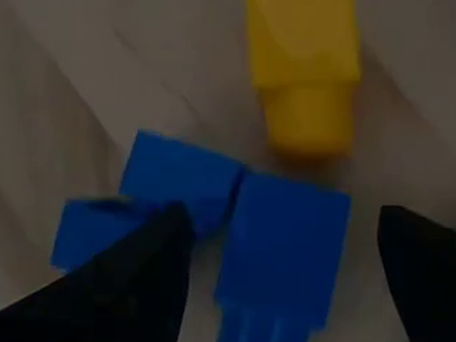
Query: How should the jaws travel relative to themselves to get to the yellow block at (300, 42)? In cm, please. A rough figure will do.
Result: right: 0 cm, up: 4 cm, forward: 3 cm
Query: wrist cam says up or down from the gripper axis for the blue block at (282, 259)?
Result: down
